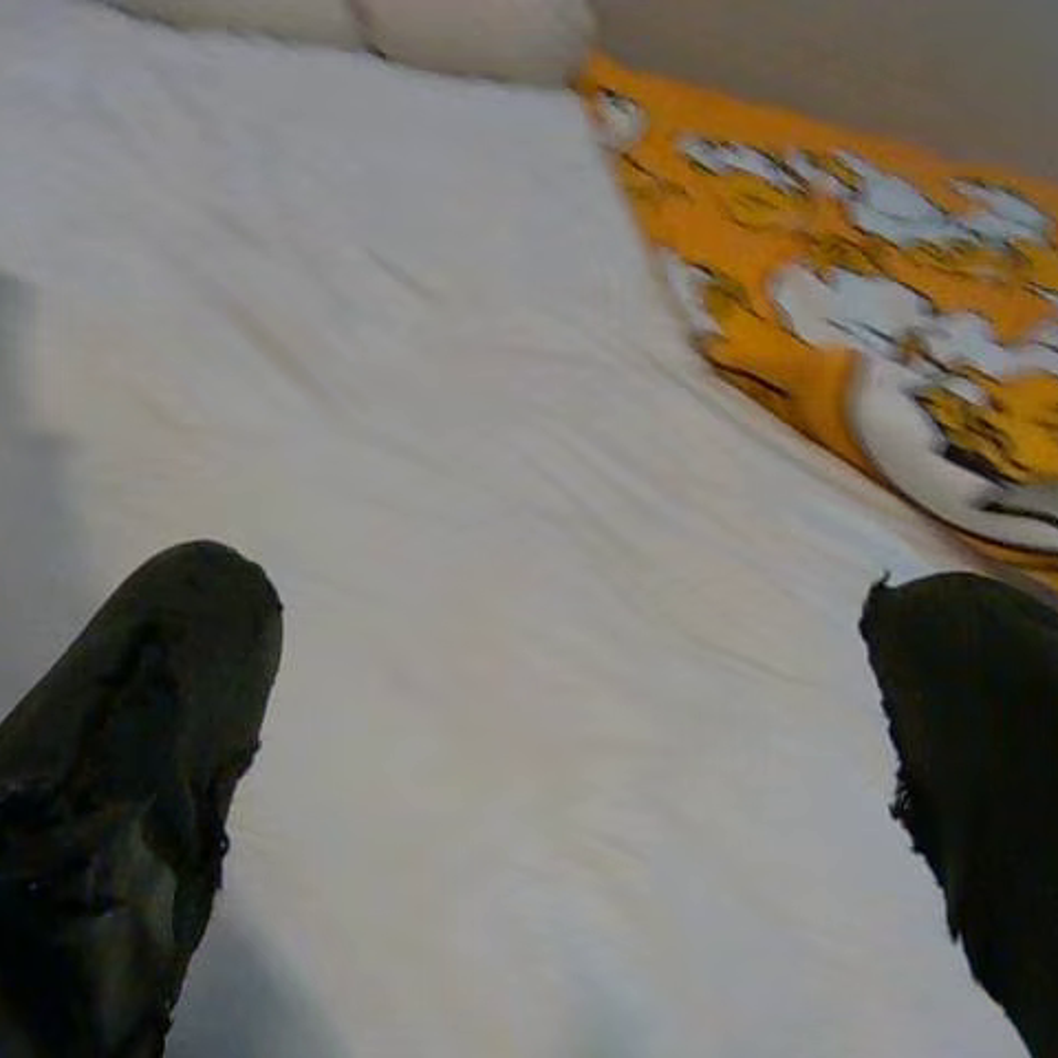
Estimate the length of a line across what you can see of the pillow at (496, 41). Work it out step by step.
True span: about 24.1 cm
Edges: (369, 41), (589, 41)
Apparent span = 589 - 369 = 220 px
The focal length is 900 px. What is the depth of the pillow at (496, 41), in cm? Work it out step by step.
Depth = focal length * true span / apparent span = 900 * 24.1 / 220 = 98.6 cm
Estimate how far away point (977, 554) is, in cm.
49.1
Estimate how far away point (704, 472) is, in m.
0.499
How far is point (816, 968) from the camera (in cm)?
30.2
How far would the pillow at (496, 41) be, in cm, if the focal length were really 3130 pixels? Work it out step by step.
Depth = focal length * true span / apparent span = 3130 * 24.1 / 220 = 342.9 cm
